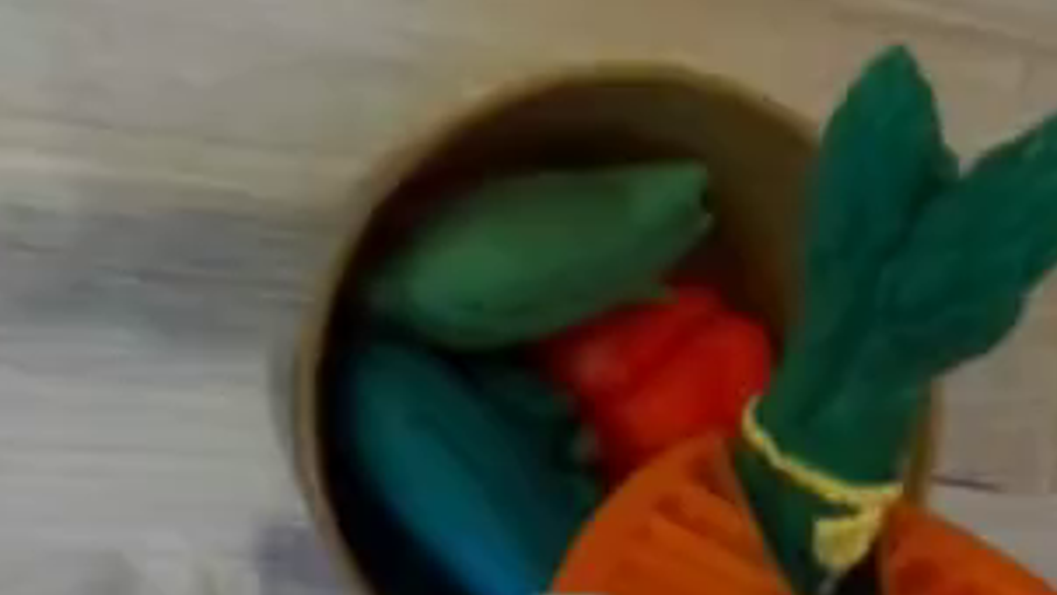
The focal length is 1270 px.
1. I'm about to grab the vegetable located at 558,243. How wide is it?
Around 1.3 inches
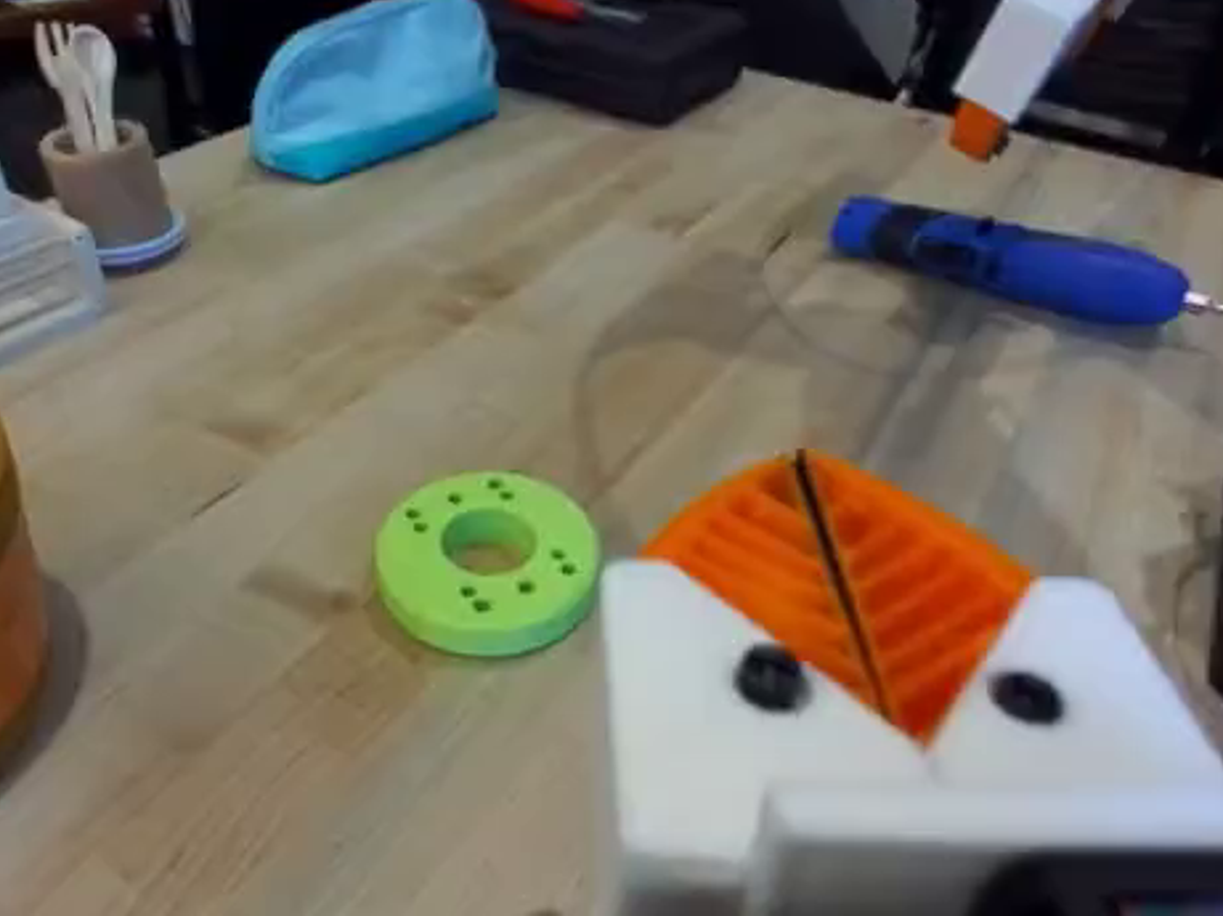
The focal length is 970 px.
2. I'm about to grab the blue screwdriver. How wide is it?
Around 1.6 inches
